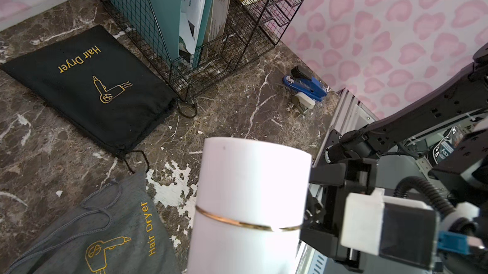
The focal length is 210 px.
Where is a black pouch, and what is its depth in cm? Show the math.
Location: (88, 78)
Endpoints: (64, 116), (120, 43)
Span in pixels = sqrt((120 - 64)^2 + (116 - 43)^2) = 92 px
Real span ≈ 19.8 cm
Depth = focal length * real span / span in pixels = 210 * 19.8 / 92 = 45.2 cm
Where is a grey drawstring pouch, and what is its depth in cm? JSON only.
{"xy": [107, 242], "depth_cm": 30.7}
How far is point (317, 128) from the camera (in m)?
0.661
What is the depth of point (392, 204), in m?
0.125
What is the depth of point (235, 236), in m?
0.104
